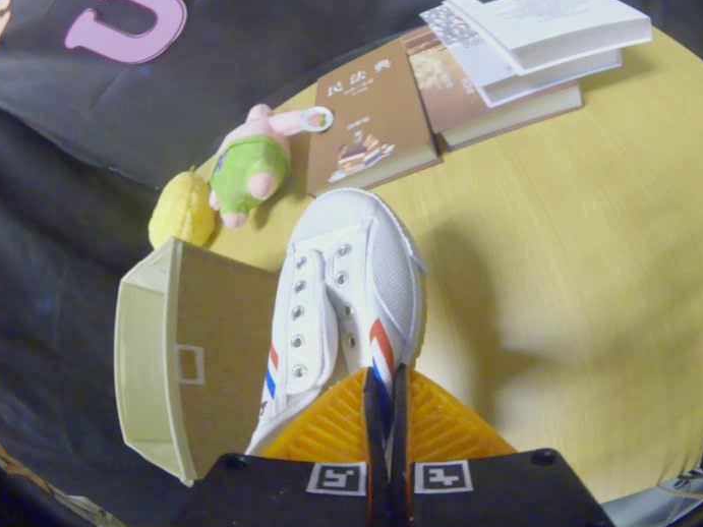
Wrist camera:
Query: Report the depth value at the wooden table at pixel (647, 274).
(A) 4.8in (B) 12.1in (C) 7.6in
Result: C
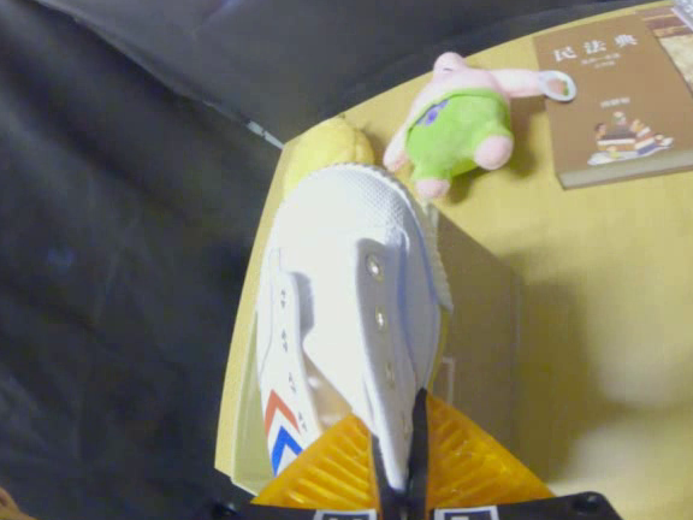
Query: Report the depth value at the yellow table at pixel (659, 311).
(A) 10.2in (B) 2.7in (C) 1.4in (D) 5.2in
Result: A
